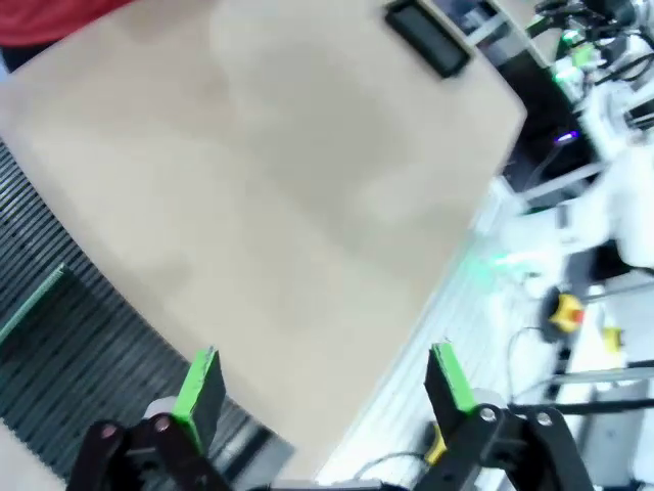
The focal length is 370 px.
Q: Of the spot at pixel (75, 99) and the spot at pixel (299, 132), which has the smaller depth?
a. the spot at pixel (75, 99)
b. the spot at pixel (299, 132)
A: a
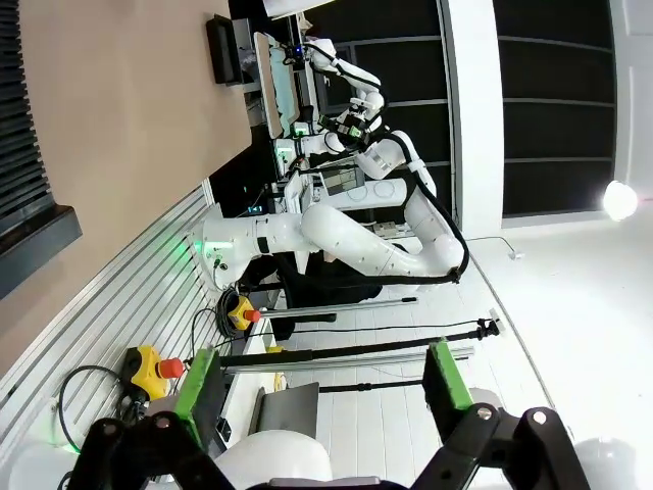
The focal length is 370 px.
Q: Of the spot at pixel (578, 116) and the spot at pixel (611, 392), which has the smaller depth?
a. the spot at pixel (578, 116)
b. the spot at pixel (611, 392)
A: b
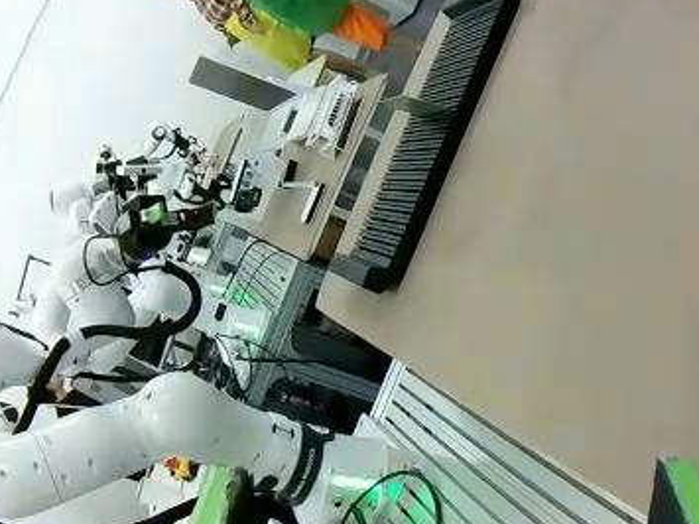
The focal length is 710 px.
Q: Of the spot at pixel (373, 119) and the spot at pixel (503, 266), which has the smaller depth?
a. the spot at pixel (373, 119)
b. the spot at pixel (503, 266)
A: b
